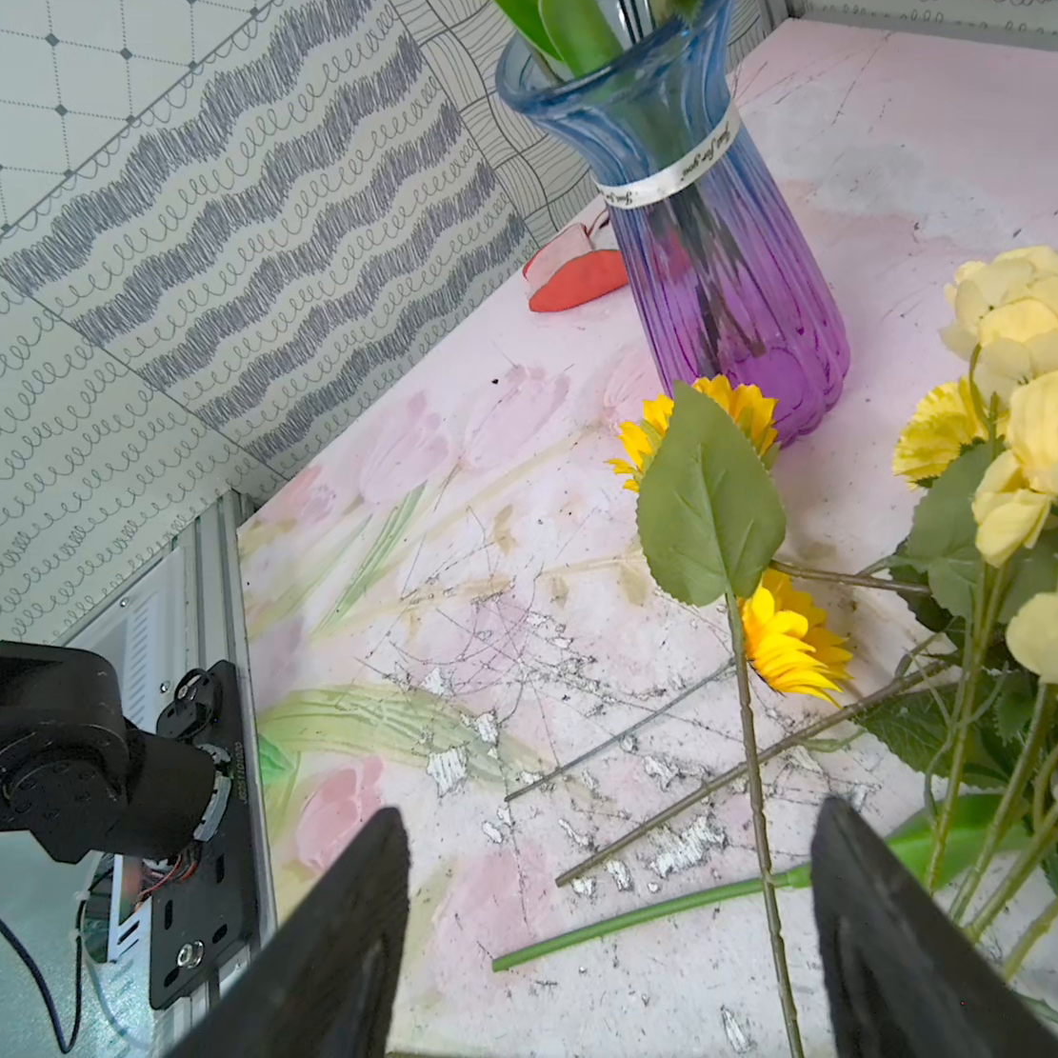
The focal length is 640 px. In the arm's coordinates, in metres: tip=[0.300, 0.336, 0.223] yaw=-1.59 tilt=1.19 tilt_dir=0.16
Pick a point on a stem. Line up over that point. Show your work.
Stem: at (765, 861)
Going straight down, the gripper lands at: (831, 964)
Gap right in the image ≈ -0.011 m
Gap up in the image ≈ 0.026 m
Image right, in the arm's axes = (cos(yaw), sin(yaw)) = (cos(-1.59), sin(-1.59)) = (-0.019, -1.000)
Image up, in the arm's axes = (-sin(yaw), cos(yaw)) = (1.000, -0.019)
Move = gap right · image right + gap up · image up = -0.011 · (-0.019, -1.000) + 0.026 · (1.000, -0.019) = (0.026, 0.011) m
New position = tip + move = (0.300, 0.336) + (0.026, 0.011) = (0.326, 0.347) m
Distance to move = √(0.026² + 0.011²) = 0.028 m
Already lined up (within 0.02 m)? 0.028 ≥ 0.02, so no
